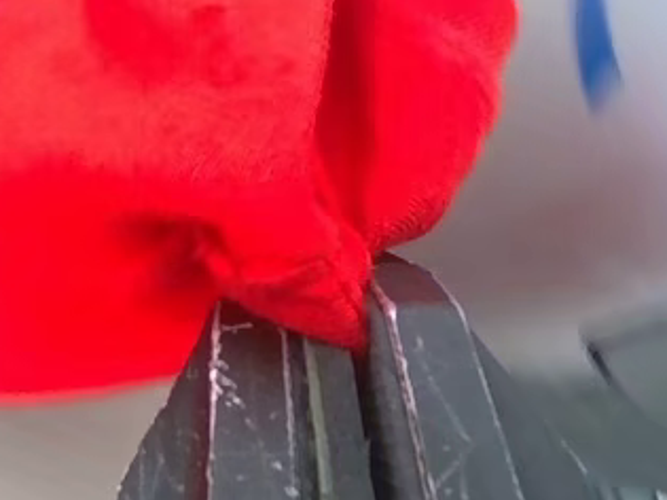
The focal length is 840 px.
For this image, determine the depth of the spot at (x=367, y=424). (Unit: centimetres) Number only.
6.7
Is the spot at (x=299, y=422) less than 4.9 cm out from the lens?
No
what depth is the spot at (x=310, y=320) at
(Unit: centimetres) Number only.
7.1
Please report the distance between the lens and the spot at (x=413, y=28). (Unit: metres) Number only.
0.087
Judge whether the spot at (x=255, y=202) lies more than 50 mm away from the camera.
Yes
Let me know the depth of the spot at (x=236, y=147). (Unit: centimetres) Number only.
6.9
